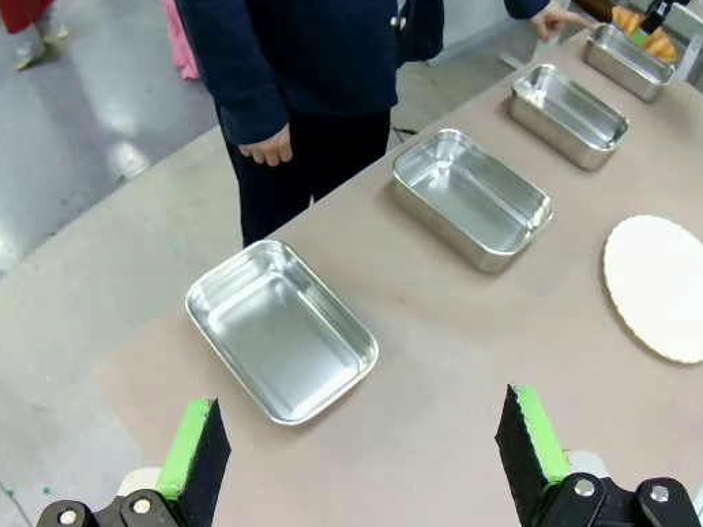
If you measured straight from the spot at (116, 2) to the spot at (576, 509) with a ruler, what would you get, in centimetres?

344.7 cm

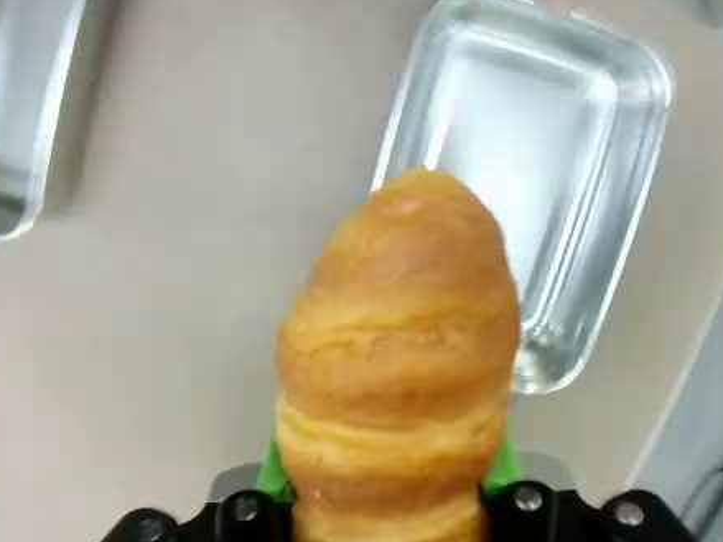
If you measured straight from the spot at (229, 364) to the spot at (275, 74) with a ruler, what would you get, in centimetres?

17.6 cm

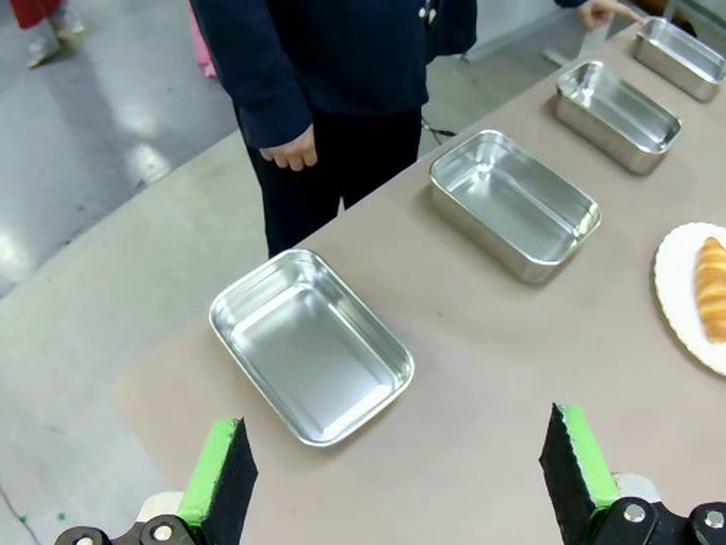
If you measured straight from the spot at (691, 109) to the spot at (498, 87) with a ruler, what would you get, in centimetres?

143.7 cm

